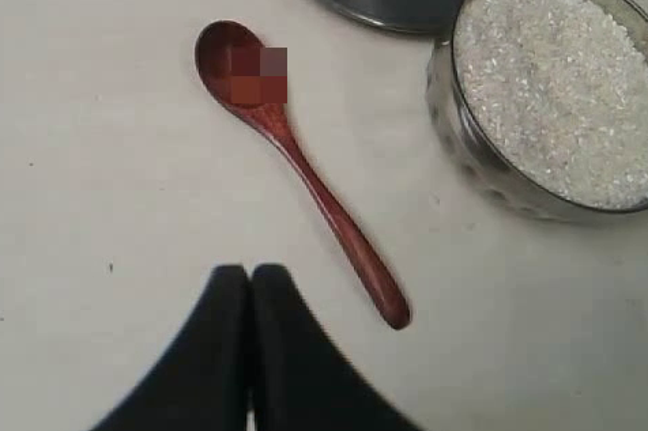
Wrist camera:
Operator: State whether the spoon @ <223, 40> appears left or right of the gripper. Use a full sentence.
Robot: To bring the tool in line with the spoon @ <223, 40>, nudge it left.
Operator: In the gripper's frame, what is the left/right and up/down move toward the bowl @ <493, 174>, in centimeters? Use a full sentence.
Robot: To center the bowl @ <493, 174> on the tool axis, the gripper moves 11.9 centimeters right and 5.7 centimeters down.
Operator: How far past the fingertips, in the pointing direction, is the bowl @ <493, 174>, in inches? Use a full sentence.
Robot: The forward distance from the fingertips along the approach axis to the bowl @ <493, 174> is 7.6 inches.
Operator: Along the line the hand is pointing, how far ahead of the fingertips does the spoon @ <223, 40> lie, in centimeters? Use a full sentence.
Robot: The along-axis distance from the fingertips to the spoon @ <223, 40> works out to 25.0 centimeters.
